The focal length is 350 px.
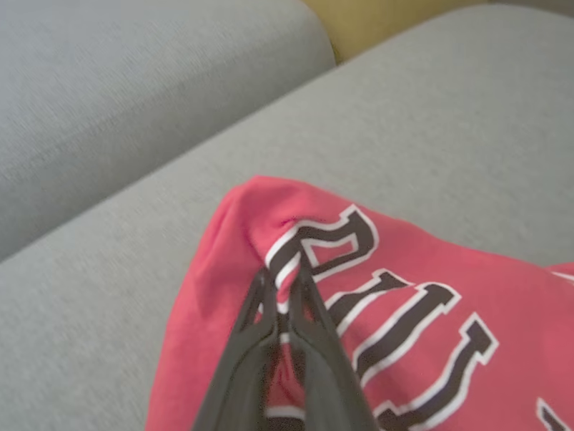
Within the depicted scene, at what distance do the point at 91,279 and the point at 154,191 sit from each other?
0.259 feet

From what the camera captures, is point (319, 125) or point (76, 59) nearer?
point (319, 125)

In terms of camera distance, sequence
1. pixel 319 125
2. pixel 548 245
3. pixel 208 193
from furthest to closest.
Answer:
pixel 319 125 → pixel 208 193 → pixel 548 245

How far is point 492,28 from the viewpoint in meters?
0.39

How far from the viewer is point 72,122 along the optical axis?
0.38 meters

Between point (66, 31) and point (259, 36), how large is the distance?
0.25 metres

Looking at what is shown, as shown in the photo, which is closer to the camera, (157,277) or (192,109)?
(157,277)

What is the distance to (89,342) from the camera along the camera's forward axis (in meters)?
0.17

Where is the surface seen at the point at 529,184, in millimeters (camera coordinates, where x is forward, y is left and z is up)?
(227, -156, 20)

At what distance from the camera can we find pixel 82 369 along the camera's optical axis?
6.49 inches

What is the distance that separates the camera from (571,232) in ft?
0.66

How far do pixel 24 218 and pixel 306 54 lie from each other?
1.368 ft

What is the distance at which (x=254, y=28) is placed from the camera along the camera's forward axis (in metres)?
0.48

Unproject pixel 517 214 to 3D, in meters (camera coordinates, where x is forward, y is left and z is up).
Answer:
(0.210, -0.138, 0.001)

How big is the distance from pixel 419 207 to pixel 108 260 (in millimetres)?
195

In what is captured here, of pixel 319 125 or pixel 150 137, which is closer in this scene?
pixel 319 125

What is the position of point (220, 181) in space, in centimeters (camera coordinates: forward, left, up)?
(25.2, 4.7, 2.4)

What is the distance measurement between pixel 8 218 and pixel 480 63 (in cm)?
48.6

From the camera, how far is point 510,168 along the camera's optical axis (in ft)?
0.78

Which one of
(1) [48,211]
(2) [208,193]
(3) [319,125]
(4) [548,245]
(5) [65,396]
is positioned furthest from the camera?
(1) [48,211]

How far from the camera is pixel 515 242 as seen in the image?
0.20m

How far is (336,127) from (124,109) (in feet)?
0.82

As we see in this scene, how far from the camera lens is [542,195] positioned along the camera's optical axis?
0.724ft
